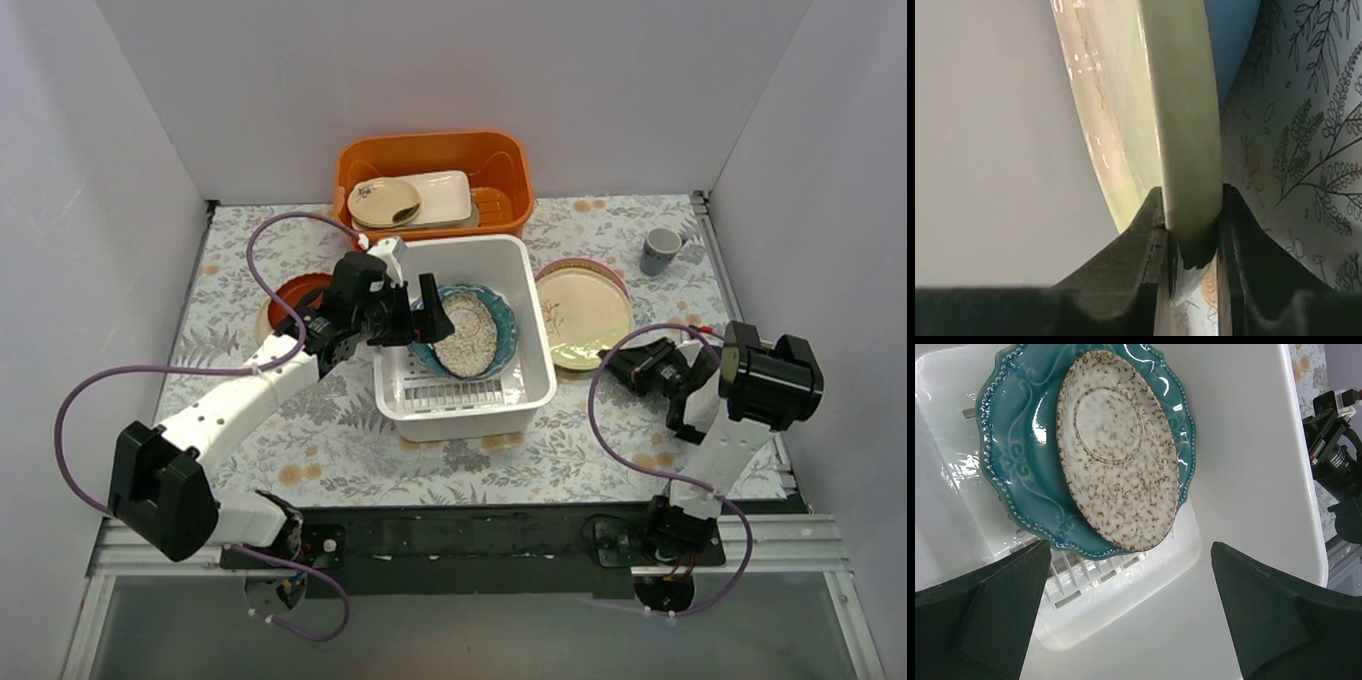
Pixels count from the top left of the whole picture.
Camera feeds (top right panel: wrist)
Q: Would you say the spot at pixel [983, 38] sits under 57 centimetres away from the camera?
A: Yes.
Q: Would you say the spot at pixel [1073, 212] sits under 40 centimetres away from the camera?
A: Yes.
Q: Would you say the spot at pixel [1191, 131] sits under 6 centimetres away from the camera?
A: No.
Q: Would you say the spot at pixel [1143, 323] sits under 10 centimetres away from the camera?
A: Yes.
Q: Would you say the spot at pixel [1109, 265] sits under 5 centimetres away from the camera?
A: No.
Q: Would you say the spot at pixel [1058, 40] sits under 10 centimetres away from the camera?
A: No.
